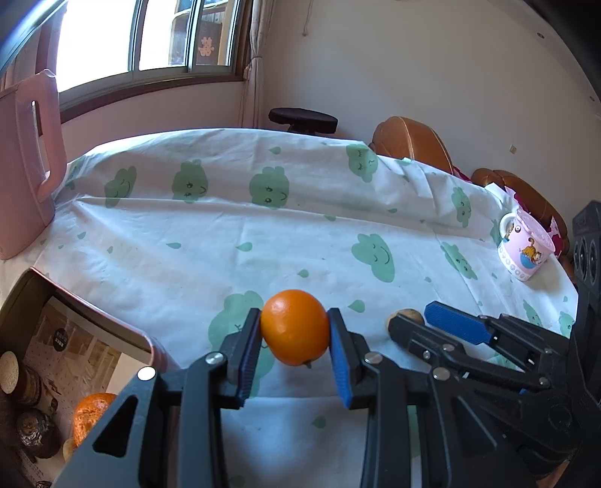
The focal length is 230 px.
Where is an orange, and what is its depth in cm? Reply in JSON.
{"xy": [295, 324], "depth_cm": 10.0}
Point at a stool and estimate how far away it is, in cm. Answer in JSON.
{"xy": [303, 121], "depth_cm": 159.8}
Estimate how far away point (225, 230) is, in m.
0.20
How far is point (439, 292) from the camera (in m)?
0.19
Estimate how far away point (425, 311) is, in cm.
15.8
